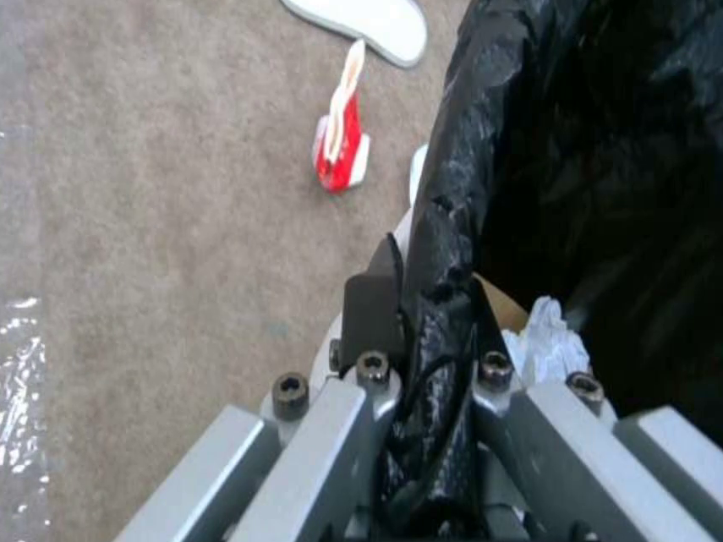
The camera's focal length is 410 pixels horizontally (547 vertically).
The bag seen at (446, 304) is how far from the camera?
(a) 10 cm
(b) 23 cm
a
Estimate the camera's range to the bin seen at (624, 175).
(a) 18 cm
(b) 8 cm
(c) 2 cm
(d) 4 cm
a
Work out how far the red-and-white carton seen at (342, 139) is from the camera's viewpoint.
(a) 50 cm
(b) 23 cm
a
Does the surface at (79, 271) fall at a range of less than 27 cm from the camera?
(a) Yes
(b) No
b
How far apart are the red-and-white carton seen at (342, 139) and the carpet seen at (150, 203) in real space, point to point?
(a) 24 cm
(b) 51 cm
(c) 5 cm
(d) 12 cm
a
Now find how far the surface at (117, 519) is from the bag seen at (446, 304).
(a) 41 cm
(b) 20 cm
a
